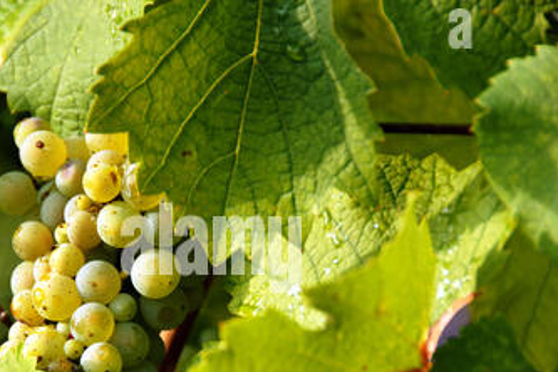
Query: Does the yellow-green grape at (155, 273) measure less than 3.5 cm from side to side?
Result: yes
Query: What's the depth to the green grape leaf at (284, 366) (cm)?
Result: 31.7 cm
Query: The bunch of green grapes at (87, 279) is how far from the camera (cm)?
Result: 37.5 cm
